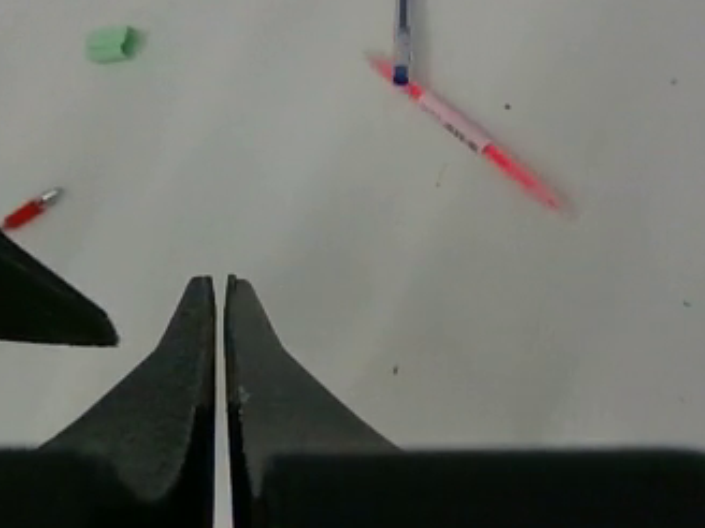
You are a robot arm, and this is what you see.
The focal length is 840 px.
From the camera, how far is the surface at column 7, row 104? 63.3 cm
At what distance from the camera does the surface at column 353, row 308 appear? 42.1 cm
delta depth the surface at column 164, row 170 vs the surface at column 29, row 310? 27.7 cm
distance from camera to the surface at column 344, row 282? 42.9 cm
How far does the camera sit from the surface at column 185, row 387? 9.6 cm
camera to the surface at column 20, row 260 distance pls 23.3 cm
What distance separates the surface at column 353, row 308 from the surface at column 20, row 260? 21.2 cm
